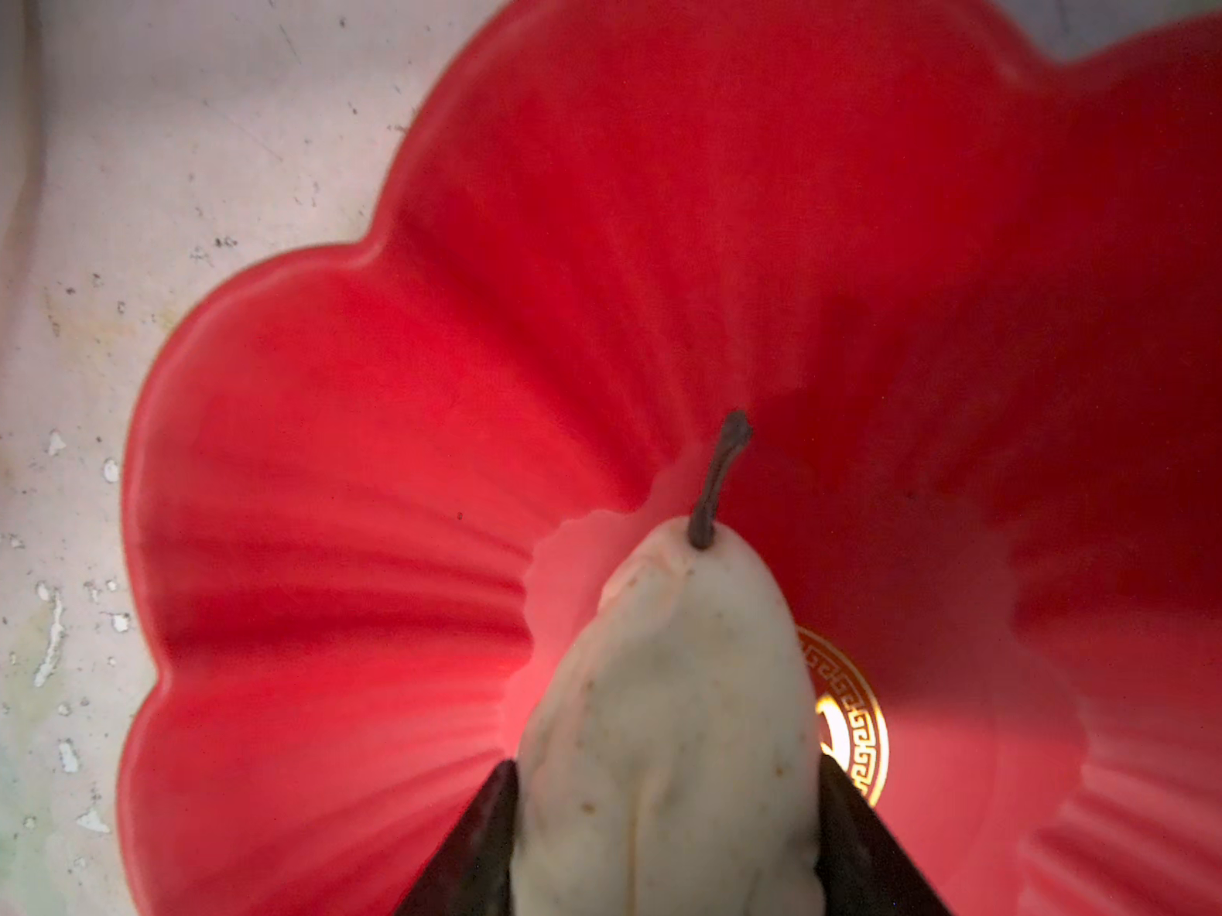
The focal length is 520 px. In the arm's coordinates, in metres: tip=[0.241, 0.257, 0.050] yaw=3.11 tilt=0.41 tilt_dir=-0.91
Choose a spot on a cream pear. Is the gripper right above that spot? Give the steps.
Cream pear: pixel (676, 706)
Where the gripper would land: (653, 784)
Error right in the picture ≈ 0.006 m
Error up in the picture ≈ 0.022 m
Picture right, in the arm's axes = (cos(yaw), sin(yaw)) = (cos(3.11), sin(3.11)) = (-1.000, 0.032)
Picture up, in the arm's axes = (-sin(yaw), cos(yaw)) = (-0.032, -1.000)
Move = error right × picture right + error up × picture up = 0.006 × (-1.000, 0.032) + 0.022 × (-0.032, -1.000) = (-0.007, -0.022) m
New position = tip + move = (0.241, 0.257) + (-0.007, -0.022) = (0.234, 0.235) m
Length of the move = √((-0.007)² + (-0.022)²) = 0.023 m
Lined up (within 0.02 m)? 0.023 ≥ 0.02, so no
